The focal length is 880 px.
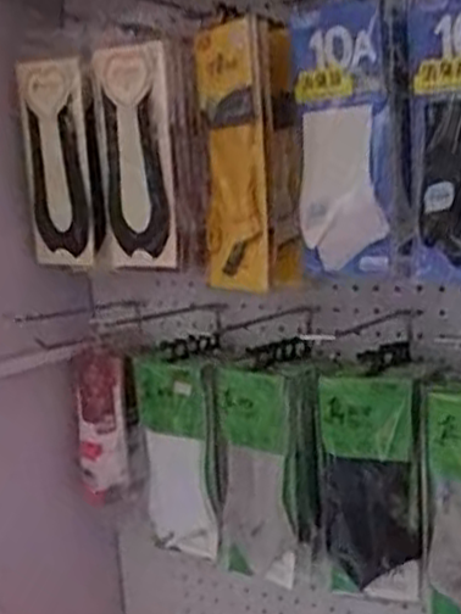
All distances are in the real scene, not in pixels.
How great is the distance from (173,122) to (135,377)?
0.303 meters

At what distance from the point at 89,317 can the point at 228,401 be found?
0.261 metres

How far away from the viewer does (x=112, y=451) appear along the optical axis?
112.5cm

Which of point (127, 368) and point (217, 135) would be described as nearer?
point (217, 135)

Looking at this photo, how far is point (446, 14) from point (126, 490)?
0.676 metres

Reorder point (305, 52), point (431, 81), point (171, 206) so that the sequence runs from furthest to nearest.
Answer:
point (171, 206) > point (305, 52) > point (431, 81)

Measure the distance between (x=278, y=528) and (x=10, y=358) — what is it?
0.368m

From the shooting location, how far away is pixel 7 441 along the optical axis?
122.8 cm

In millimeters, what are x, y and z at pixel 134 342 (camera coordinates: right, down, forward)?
(-117, 46, 1104)

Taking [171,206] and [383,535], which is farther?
[171,206]

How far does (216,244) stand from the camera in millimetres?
930

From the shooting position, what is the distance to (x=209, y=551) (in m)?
1.028

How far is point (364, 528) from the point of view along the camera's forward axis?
0.890 metres

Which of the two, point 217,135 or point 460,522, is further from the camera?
point 217,135

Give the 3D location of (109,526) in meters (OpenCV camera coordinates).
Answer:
(-0.158, 0.286, 1.140)

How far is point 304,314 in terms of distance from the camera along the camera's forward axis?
1.044 m

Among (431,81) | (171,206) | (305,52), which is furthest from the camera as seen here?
(171,206)

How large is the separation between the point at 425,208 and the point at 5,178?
1.758 feet

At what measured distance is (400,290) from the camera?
947 mm

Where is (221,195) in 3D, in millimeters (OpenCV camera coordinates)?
(-8, -111, 916)

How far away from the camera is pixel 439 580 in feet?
2.743

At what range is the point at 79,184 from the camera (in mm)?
1070

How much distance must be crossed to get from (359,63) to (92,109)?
0.354 metres
